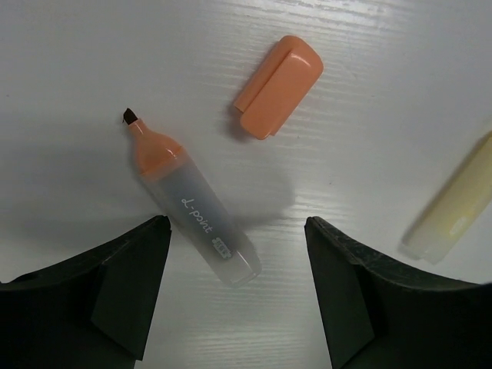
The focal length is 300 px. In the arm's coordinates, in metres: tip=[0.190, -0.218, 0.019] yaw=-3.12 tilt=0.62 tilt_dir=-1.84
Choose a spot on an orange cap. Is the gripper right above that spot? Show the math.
Orange cap: pixel (290, 69)
Going straight down, the gripper lands at: (233, 215)
Gap right in the image ≈ 0.025 m
Gap up in the image ≈ 0.070 m
Image right, in the arm's axes = (cos(yaw), sin(yaw)) = (cos(-3.12), sin(-3.12)) = (-1.000, -0.022)
Image up, in the arm's axes = (-sin(yaw), cos(yaw)) = (0.022, -1.000)
Move = gap right × image right + gap up × image up = 0.025 × (-1.000, -0.022) + 0.070 × (0.022, -1.000) = (-0.023, -0.071) m
Goal = tip + move = (0.190, -0.218) + (-0.023, -0.071) = (0.167, -0.289) m
Length of the move = √((-0.023)² + (-0.071)²) = 0.075 m
Lined up (within 0.02 m)? 0.075 ≥ 0.02, so no
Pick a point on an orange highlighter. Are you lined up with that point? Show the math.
Orange highlighter: pixel (181, 192)
Going straight down, the gripper lands at: (233, 215)
Gap right in the image ≈ -0.025 m
Gap up in the image ≈ 0.016 m
Image right, in the arm's axes = (cos(yaw), sin(yaw)) = (cos(-3.12), sin(-3.12)) = (-1.000, -0.022)
Image up, in the arm's axes = (-sin(yaw), cos(yaw)) = (0.022, -1.000)
Move = gap right × image right + gap up × image up = -0.025 × (-1.000, -0.022) + 0.016 × (0.022, -1.000) = (0.025, -0.015) m
Goal = tip + move = (0.190, -0.218) + (0.025, -0.015) = (0.215, -0.233) m
Length of the move = √(0.025² + (-0.015)²) = 0.029 m
Lined up (within 0.02 m)? 0.029 ≥ 0.02, so no
